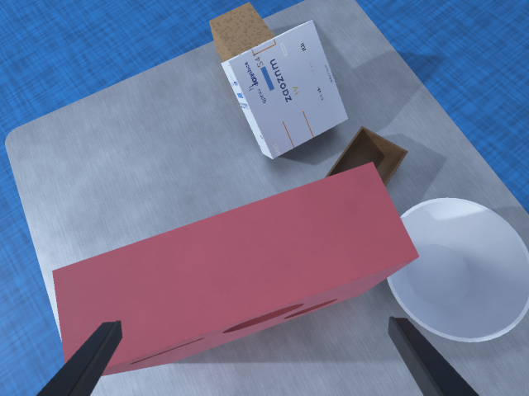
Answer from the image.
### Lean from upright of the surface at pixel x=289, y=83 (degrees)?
49°.

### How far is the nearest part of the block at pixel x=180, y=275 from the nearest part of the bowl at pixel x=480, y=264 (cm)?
1.3 centimetres.

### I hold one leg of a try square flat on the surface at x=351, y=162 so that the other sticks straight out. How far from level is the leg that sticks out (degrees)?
90°.

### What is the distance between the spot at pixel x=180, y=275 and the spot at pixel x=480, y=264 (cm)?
27.0 centimetres.

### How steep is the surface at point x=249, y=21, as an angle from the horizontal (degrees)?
0°.

